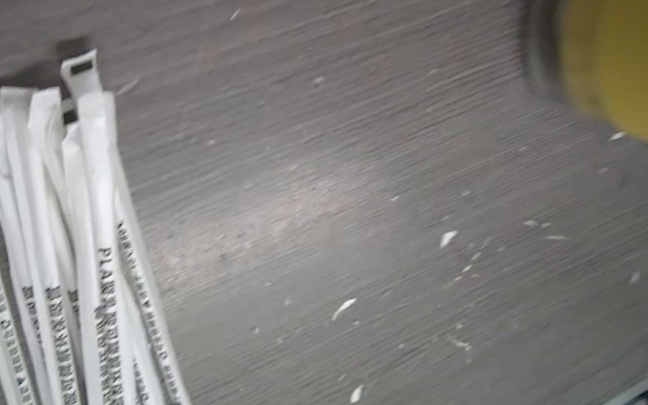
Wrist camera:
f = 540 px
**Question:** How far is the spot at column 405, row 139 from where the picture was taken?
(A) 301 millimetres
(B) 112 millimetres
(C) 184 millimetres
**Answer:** (A) 301 millimetres

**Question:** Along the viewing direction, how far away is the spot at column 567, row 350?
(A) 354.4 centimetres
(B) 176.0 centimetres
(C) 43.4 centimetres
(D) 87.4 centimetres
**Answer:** (C) 43.4 centimetres

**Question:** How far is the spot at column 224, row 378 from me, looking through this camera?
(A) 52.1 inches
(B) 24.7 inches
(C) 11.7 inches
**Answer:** (C) 11.7 inches

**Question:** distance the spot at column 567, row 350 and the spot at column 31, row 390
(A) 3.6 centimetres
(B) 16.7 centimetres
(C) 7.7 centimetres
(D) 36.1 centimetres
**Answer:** (D) 36.1 centimetres

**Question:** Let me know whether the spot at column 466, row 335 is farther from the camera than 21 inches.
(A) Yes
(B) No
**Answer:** (B) No

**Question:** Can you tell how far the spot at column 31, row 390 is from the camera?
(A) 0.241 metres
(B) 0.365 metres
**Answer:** (A) 0.241 metres

